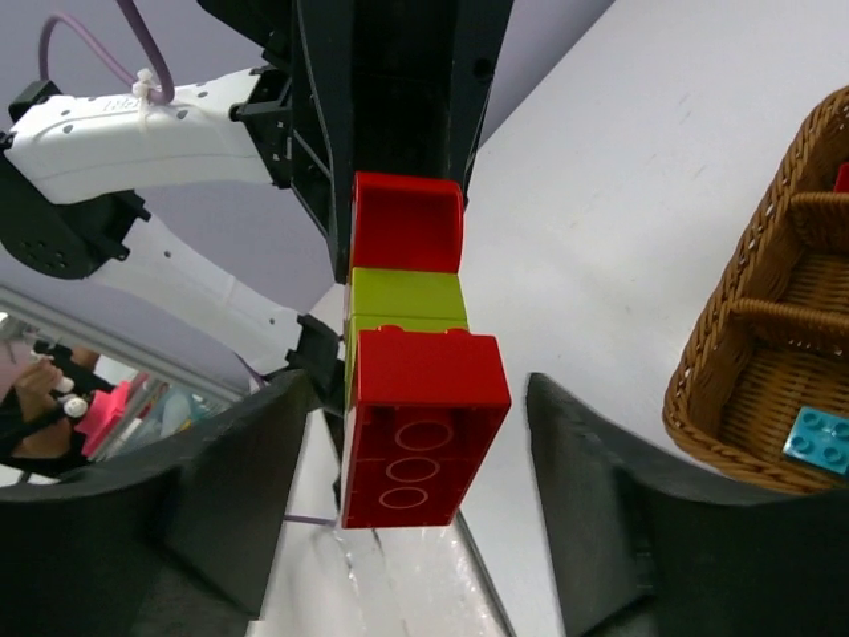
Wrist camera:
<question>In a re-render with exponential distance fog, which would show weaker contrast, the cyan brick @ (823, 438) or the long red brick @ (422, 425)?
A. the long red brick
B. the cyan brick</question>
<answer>B</answer>
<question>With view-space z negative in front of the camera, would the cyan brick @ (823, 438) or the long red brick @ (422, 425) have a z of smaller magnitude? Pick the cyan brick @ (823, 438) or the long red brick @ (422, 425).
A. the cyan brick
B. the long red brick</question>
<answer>B</answer>
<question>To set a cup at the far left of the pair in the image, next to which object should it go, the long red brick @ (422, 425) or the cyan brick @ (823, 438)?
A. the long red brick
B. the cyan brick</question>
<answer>A</answer>
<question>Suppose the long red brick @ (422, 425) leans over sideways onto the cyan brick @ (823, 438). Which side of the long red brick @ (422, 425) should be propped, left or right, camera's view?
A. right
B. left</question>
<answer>A</answer>
